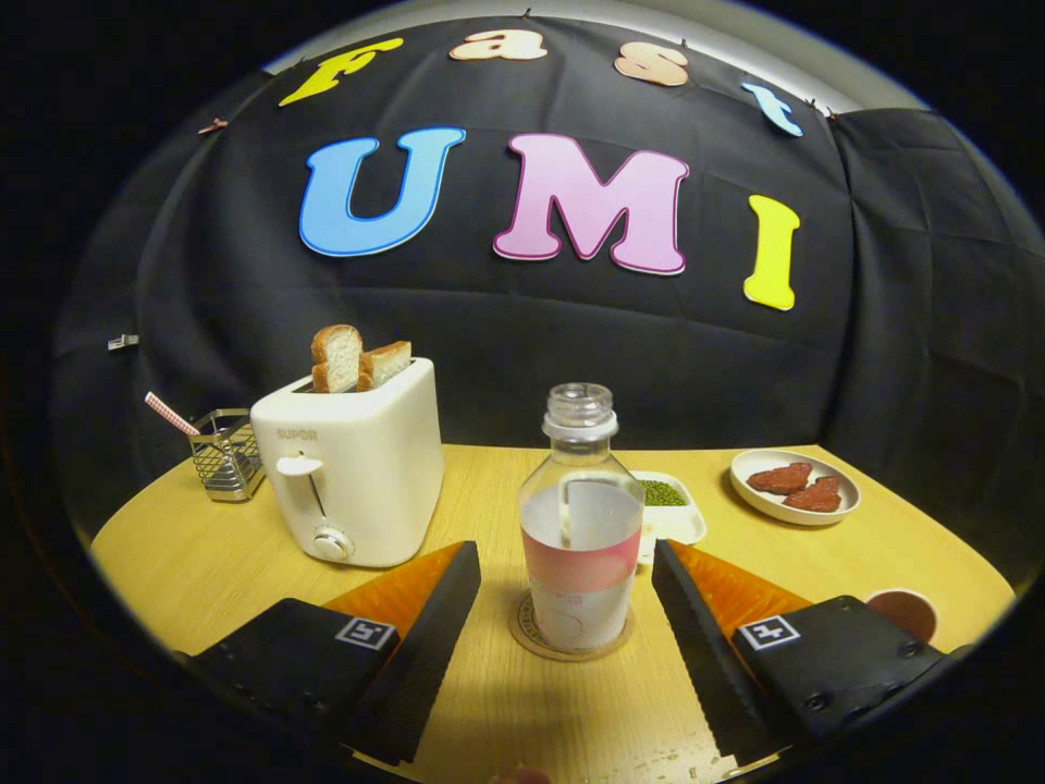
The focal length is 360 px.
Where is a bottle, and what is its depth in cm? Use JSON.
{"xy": [580, 523], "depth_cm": 13.4}
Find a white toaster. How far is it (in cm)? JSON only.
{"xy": [353, 474], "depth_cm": 20.0}
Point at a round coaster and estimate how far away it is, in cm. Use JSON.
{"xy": [529, 637], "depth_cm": 18.6}
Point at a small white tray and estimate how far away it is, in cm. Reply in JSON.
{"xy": [679, 523], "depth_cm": 33.3}
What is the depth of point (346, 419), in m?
0.190
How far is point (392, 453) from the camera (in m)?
0.227
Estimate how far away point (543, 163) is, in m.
0.474
